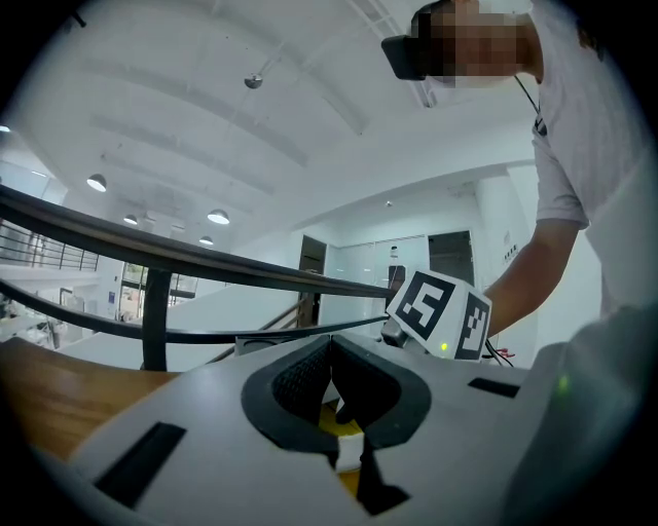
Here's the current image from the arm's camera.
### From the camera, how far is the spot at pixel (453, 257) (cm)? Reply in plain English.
In this image, the depth of the spot at pixel (453, 257) is roughly 360.1 cm.

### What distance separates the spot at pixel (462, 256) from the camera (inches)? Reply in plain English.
The depth of the spot at pixel (462, 256) is 135.9 in.

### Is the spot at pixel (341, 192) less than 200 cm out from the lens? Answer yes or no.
No

